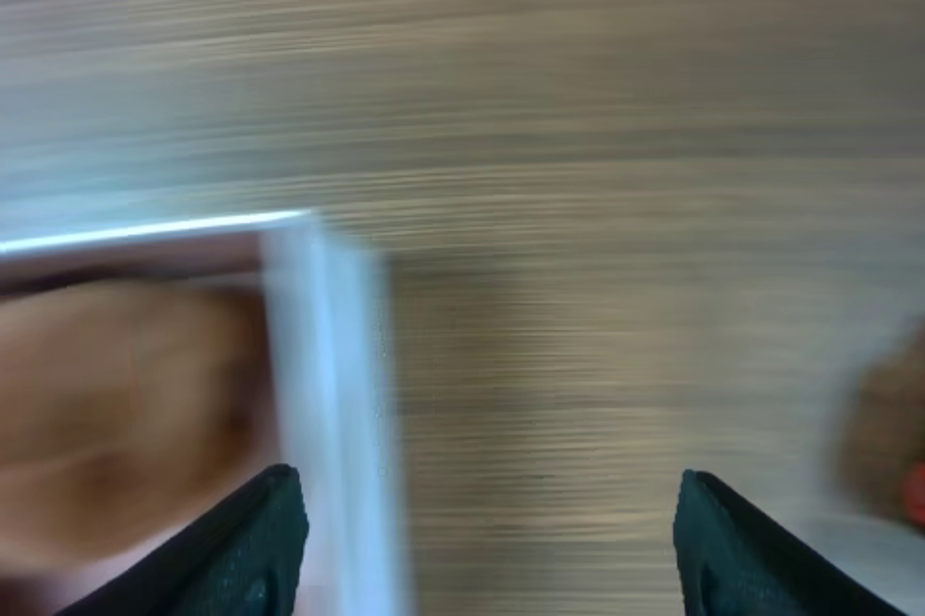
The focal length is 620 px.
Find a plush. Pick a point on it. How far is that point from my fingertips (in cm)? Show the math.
Where the fingertips would meet: at (487, 497), depth ≈ 9.5 cm
Plush: at (71, 395), depth ≈ 18.7 cm
Forward = object depth - fingertip depth = 18.7 - 9.5 = 9.2 cm
Right of the fingertips ≈ -12.7 cm
Down from the fingertips ≈ 0.3 cm
Total distance = √(forward² + right² + down²) = √(9.2² + (-12.7)² + 0.3²) = 15.7 cm
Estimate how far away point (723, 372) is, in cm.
24.8
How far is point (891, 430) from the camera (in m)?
0.243
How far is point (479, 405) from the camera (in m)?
0.252
